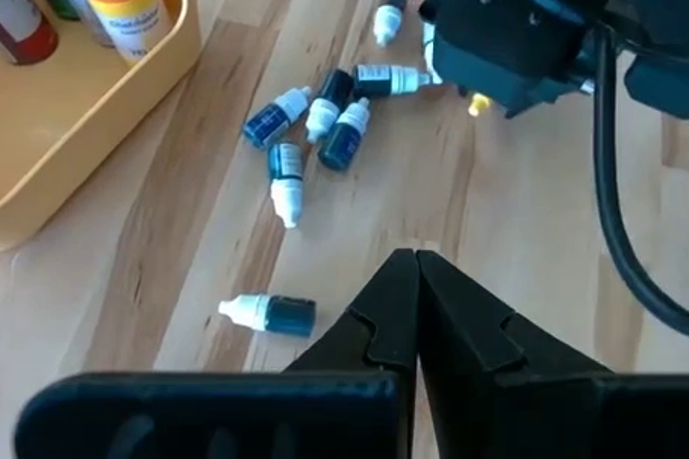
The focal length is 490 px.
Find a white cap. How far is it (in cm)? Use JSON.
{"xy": [246, 309], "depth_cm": 25.0}
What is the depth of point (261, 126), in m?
0.284
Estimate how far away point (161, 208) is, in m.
0.278
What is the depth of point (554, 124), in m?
0.322
